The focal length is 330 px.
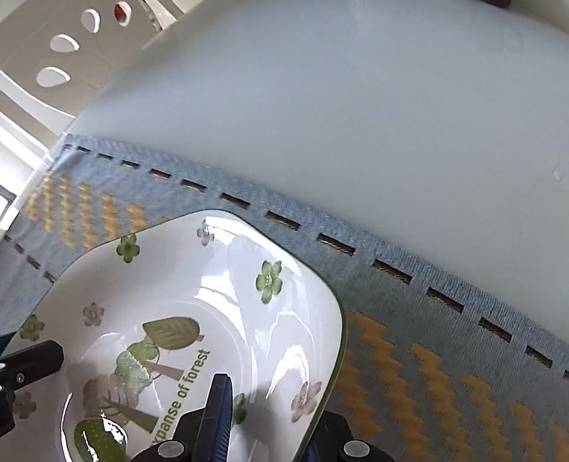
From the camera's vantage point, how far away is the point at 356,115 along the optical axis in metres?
0.24

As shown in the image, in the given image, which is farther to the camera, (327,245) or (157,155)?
(157,155)

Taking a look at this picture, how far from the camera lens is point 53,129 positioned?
40.0cm

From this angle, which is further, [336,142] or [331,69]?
[331,69]

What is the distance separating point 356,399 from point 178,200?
17.6cm

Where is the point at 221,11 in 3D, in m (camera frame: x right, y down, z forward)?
(-0.074, -0.305, 0.376)

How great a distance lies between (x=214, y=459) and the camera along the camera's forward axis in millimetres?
67

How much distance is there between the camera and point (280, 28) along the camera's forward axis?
321 mm

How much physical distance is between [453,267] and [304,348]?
118 millimetres

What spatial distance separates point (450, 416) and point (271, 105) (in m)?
0.25

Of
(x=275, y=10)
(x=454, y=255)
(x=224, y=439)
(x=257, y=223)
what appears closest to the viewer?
(x=224, y=439)

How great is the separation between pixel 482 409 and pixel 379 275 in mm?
98

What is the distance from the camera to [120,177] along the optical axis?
0.26m

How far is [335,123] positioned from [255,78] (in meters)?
0.10

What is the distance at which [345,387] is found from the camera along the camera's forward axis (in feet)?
0.52

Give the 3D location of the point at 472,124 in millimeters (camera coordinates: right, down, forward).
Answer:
(146, -89, 222)

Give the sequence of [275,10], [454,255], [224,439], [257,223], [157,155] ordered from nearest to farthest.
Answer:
[224,439] → [454,255] → [257,223] → [157,155] → [275,10]

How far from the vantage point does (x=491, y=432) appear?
0.428 feet

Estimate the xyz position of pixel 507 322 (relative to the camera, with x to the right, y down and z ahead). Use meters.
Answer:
(0.130, 0.045, 0.156)

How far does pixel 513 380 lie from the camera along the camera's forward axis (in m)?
0.14

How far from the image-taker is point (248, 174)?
0.23 metres

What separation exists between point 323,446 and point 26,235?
33.1 cm

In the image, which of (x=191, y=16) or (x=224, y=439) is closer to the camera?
(x=224, y=439)
